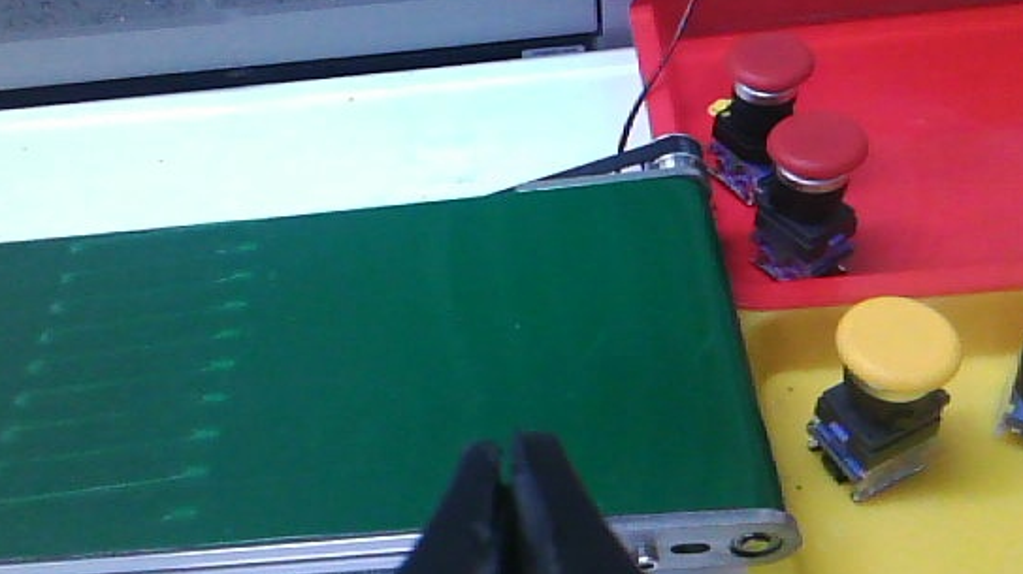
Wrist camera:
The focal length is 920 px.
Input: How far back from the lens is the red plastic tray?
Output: 50.8 cm
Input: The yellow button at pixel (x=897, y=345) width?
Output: 3.5 cm
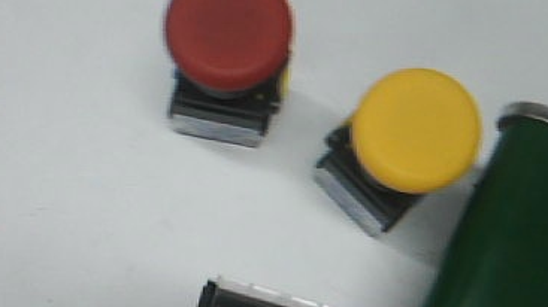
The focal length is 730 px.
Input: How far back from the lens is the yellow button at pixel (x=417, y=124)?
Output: 21.7 cm
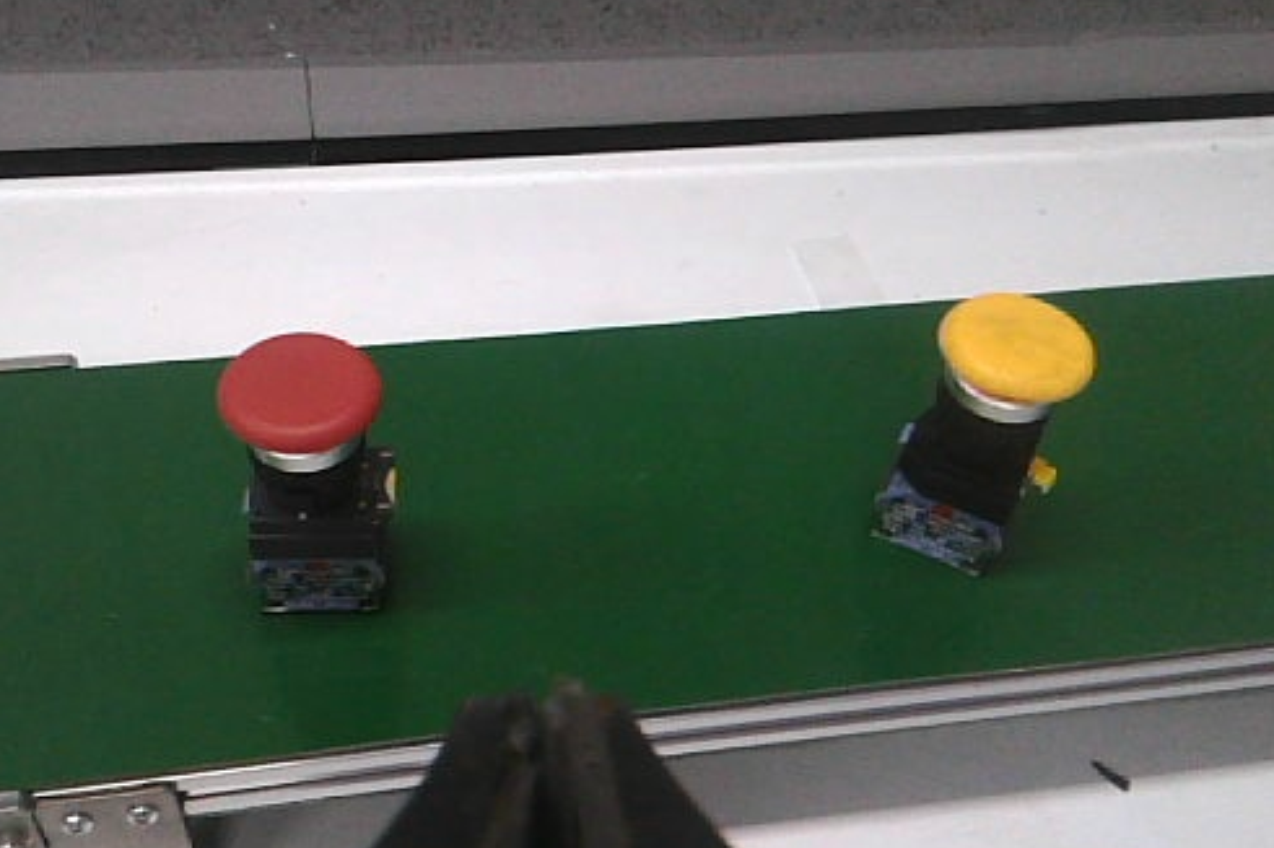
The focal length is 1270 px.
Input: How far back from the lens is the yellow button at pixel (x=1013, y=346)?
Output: 32.7 cm
